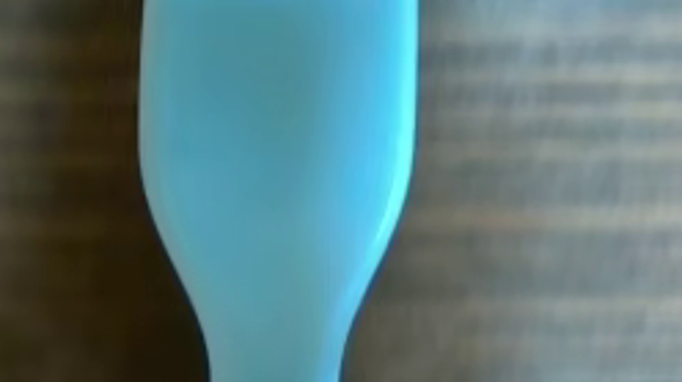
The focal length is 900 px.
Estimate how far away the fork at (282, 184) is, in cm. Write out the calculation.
Physical span ≈ 2.4 cm
Edges: (144, 184), (405, 184)
Span in the image = 405 − 144 = 261 px
Depth = focal length × physical span ÷ span in the image = 900 × 2.4 ÷ 261 = 8.3 cm
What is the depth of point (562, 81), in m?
0.086
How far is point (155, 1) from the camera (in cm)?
8.0
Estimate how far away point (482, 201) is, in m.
0.089
